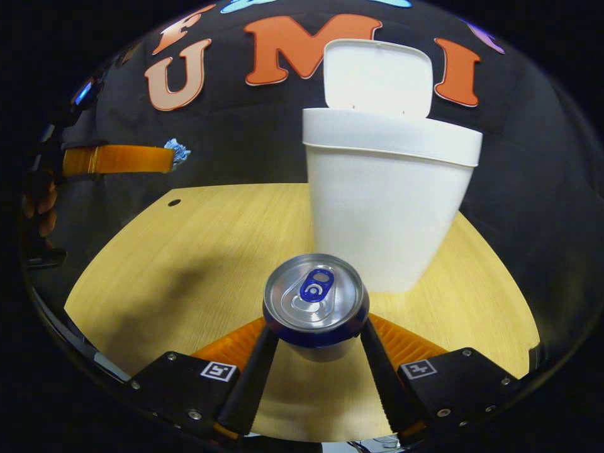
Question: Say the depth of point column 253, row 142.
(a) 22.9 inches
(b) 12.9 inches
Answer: (a) 22.9 inches

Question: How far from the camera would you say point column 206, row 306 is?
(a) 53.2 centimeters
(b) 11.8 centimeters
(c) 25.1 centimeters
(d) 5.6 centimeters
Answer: (c) 25.1 centimeters

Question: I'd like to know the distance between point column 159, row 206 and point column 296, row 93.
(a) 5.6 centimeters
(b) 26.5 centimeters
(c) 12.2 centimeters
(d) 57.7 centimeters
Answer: (d) 57.7 centimeters

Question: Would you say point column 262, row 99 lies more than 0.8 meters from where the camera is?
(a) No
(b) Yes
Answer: (a) No

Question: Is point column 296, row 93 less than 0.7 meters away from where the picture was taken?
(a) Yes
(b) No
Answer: (a) Yes

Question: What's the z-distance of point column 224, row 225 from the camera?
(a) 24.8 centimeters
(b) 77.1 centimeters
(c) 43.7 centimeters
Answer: (c) 43.7 centimeters

